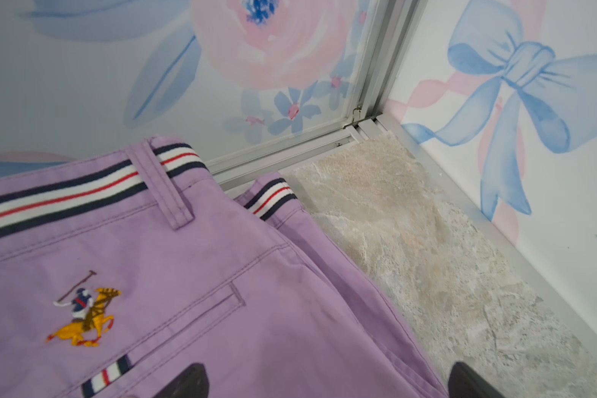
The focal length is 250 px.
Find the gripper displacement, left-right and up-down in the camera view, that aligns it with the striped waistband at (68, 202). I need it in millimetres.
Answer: Move 140 mm to the left and 38 mm up.
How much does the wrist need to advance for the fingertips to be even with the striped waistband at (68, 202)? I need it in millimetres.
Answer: 65 mm ahead.
